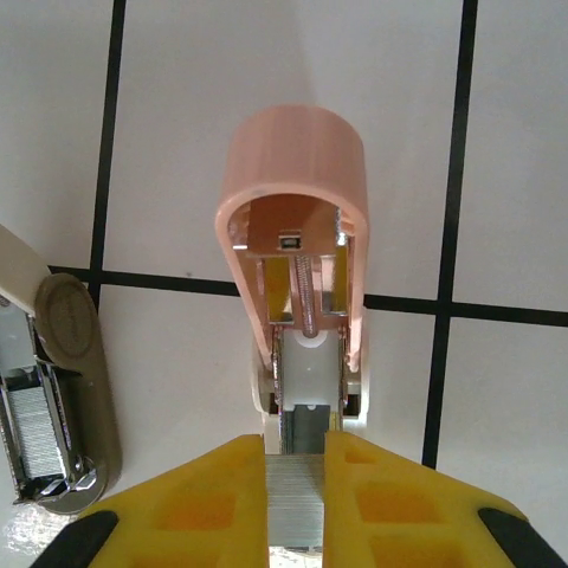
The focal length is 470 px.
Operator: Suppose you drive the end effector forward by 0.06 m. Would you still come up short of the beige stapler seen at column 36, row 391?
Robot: No.
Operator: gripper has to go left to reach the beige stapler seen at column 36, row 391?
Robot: Yes.
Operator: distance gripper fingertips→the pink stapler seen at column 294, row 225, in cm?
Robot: 5 cm.
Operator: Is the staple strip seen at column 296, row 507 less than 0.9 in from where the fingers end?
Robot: Yes.
